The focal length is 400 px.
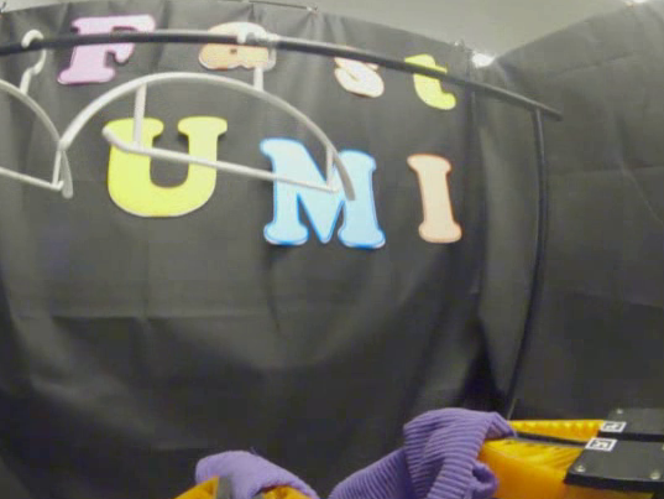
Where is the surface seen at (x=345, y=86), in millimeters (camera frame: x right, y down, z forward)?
(64, -524, 1048)

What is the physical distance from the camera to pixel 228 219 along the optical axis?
0.920 m

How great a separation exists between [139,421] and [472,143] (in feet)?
4.264

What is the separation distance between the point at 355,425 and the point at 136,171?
93.5 cm

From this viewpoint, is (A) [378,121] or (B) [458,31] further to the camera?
(B) [458,31]

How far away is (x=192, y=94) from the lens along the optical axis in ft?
3.238

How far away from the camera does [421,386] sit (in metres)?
1.044

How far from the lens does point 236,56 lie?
1064 millimetres

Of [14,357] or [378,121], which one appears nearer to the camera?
[14,357]

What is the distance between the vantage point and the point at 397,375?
3.320 feet

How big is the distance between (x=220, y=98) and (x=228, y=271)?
0.559 metres

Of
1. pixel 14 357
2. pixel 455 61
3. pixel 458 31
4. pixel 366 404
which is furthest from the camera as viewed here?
pixel 458 31

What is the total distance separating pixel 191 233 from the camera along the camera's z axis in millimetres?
887

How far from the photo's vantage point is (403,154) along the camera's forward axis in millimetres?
1064

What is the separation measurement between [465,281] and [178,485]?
99.5cm

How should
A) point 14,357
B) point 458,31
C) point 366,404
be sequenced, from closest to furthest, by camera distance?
point 14,357, point 366,404, point 458,31

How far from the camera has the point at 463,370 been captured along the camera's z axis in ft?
3.486

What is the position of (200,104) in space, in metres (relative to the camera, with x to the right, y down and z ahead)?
(-0.338, -0.463, 0.987)

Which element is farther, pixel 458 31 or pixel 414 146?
pixel 458 31

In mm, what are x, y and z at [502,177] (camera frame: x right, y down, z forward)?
(558, -258, 1169)

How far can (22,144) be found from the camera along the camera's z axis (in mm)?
815

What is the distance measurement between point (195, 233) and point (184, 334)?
0.274m

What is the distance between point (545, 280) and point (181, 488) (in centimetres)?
122.7
